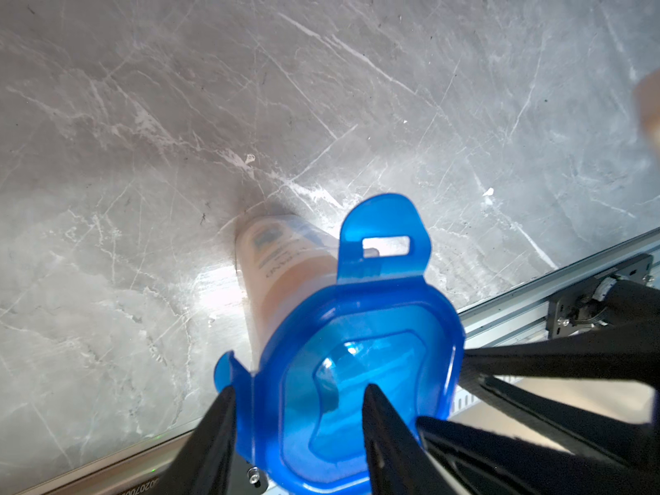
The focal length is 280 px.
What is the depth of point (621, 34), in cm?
28.8
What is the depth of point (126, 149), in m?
0.180
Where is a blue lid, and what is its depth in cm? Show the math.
Pixel: (378, 328)
Opposite edges: (261, 468), (426, 283)
Apparent span = √((426 − 261)² + (468 − 283)²) = 248 px
Real span ≈ 8.0 cm
Depth = focal length × real span ÷ apparent span = 280 × 8.0 ÷ 248 = 9.0 cm
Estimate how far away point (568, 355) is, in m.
0.092
